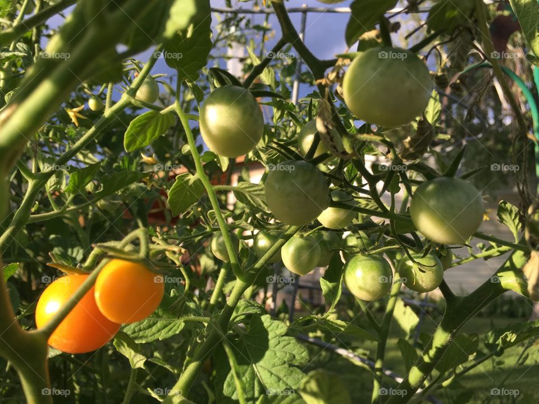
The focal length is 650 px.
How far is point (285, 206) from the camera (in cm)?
21.3
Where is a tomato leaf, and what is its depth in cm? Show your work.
Location: (146, 129)
Opposite edges: (123, 144), (171, 113)
Size in pixels = √((171 - 123)² + (144 - 113)²) = 57 px
Real size ≈ 2.4 cm
Distance from the camera = focal length · real size / size in pixels = 650 · 2.4 / 57 = 27.4 cm
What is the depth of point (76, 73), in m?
0.165
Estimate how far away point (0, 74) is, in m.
0.406
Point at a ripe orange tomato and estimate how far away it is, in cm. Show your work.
Location: (77, 321)
Opposite edges: (48, 286), (99, 347)
Size in pixels = √((99 - 48)² + (347 - 286)²) = 80 px
Real size ≈ 2.8 cm
Distance from the camera = focal length · real size / size in pixels = 650 · 2.8 / 80 = 22.7 cm
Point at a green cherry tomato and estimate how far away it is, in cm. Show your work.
Location: (387, 86)
Opposite edges: (342, 86), (431, 87)
Size in pixels = √((431 - 342)² + (87 - 86)²) = 89 px
Real size ≈ 2.6 cm
Distance from the camera = focal length · real size / size in pixels = 650 · 2.6 / 89 = 19.0 cm
